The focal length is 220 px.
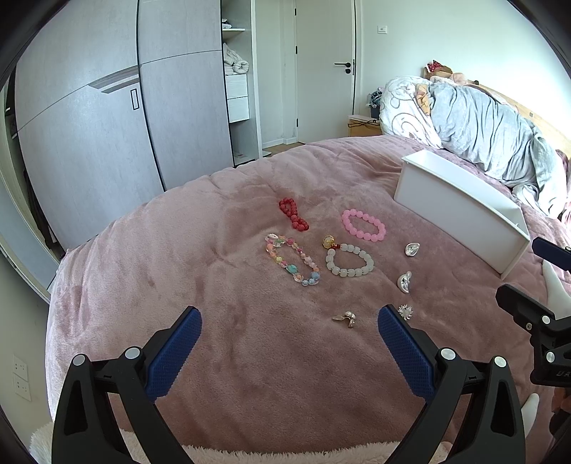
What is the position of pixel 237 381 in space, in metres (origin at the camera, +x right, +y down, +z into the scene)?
(-0.045, 0.122, 0.168)

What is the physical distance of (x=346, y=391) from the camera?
0.520ft

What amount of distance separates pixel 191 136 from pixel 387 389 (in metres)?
1.618

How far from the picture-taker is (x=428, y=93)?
70.6 centimetres

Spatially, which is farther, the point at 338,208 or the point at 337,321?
the point at 338,208

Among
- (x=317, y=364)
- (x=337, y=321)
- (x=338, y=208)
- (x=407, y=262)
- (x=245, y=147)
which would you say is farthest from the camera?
(x=245, y=147)

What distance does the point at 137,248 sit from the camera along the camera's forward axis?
280 millimetres

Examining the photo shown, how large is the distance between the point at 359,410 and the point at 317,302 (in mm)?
127

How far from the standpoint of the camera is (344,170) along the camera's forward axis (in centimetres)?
46.4

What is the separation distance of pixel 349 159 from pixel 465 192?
295 mm

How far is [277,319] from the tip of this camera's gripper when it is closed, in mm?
93

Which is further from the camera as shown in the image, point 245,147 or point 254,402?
point 245,147

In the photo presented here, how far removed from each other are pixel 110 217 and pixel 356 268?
1.546m

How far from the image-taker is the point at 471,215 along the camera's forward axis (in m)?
0.280

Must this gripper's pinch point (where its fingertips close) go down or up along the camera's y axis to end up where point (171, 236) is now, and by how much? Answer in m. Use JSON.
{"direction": "up", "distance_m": 0.049}

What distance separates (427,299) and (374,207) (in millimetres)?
199

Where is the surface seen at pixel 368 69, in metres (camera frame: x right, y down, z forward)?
(0.707, -1.551, 1.356)

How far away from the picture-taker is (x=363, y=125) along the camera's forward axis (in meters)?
1.367

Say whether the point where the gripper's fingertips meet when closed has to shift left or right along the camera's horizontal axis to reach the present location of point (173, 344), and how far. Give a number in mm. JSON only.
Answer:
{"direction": "left", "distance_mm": 46}

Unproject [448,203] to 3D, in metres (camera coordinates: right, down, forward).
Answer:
(0.287, -0.076, 0.312)

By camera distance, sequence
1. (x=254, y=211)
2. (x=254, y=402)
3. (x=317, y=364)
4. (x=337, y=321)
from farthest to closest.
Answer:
(x=254, y=211)
(x=337, y=321)
(x=317, y=364)
(x=254, y=402)

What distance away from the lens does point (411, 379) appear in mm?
65

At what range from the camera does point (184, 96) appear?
1.070m

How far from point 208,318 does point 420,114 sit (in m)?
1.120

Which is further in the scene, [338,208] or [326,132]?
[326,132]

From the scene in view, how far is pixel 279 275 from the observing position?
0.845 feet

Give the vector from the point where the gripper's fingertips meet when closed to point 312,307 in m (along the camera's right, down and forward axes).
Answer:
(0.026, 0.031, 0.101)
